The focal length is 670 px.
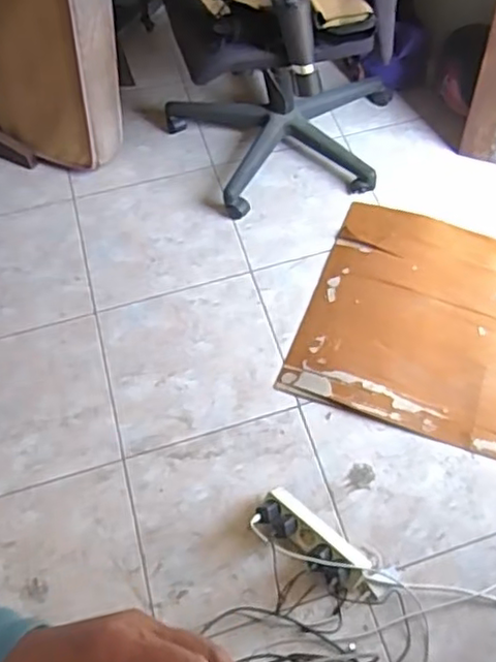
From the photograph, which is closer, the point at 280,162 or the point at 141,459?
the point at 141,459

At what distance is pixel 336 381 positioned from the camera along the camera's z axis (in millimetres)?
1553

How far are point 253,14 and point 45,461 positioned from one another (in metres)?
1.079

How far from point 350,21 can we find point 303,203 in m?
0.558

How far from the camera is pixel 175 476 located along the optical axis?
1493 millimetres

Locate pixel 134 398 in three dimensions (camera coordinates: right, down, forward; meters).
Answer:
(-0.255, 0.152, 1.596)

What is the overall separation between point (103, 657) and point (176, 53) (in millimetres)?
2143

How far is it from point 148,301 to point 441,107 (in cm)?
106.1

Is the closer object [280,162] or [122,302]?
[122,302]

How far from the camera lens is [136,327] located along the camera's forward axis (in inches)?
66.43

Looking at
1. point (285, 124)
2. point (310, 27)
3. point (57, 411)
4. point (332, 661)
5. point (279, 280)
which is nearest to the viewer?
point (332, 661)

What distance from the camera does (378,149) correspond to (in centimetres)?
199.7

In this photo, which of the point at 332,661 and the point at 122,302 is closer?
the point at 332,661

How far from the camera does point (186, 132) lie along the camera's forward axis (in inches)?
80.92

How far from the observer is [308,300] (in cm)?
170.4

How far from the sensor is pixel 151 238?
1859mm

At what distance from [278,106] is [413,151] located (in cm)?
43.5

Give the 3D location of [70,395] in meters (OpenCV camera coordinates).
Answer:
(-0.401, 0.144, 1.602)

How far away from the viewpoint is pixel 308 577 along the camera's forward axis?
131.6cm

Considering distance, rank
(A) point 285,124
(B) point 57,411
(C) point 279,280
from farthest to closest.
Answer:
1. (A) point 285,124
2. (C) point 279,280
3. (B) point 57,411

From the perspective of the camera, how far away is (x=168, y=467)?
4.940 feet

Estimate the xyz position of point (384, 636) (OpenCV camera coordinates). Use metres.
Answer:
(0.264, 0.579, 1.284)
